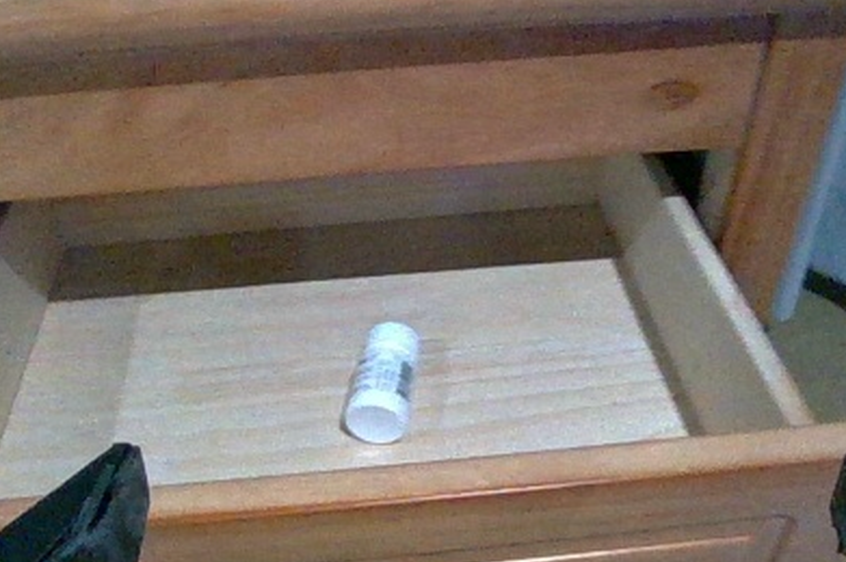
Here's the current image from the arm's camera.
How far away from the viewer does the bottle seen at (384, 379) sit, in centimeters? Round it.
40
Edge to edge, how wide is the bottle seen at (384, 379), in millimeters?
26
